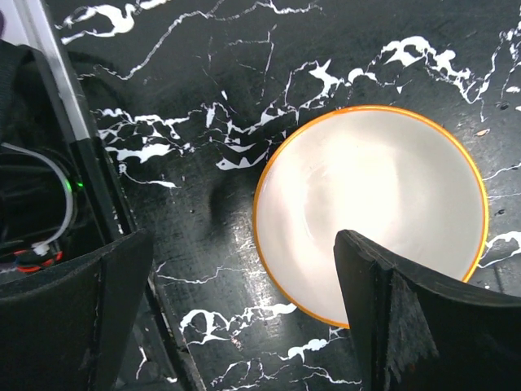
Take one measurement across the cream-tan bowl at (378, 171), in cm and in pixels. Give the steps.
True span: about 10.9 cm
Edges: (258, 251), (475, 167)
Span in the image = sqrt((475 - 258)^2 + (251 - 167)^2) = 233 px
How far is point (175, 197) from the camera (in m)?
0.219
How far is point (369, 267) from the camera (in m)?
0.106
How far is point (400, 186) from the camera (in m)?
0.196
